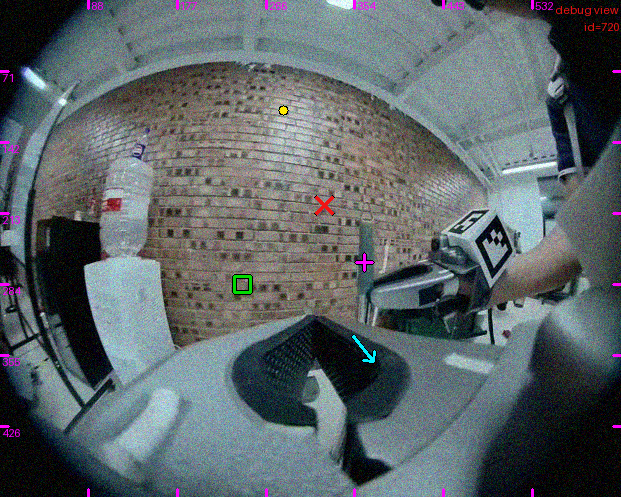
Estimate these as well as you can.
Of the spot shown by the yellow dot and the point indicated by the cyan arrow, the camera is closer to the point indicated by the cyan arrow.
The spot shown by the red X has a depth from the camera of 90 cm.
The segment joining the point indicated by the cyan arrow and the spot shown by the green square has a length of 86 cm.
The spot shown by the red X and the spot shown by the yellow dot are 74 cm apart.
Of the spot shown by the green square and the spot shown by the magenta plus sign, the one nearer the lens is the spot shown by the magenta plus sign.
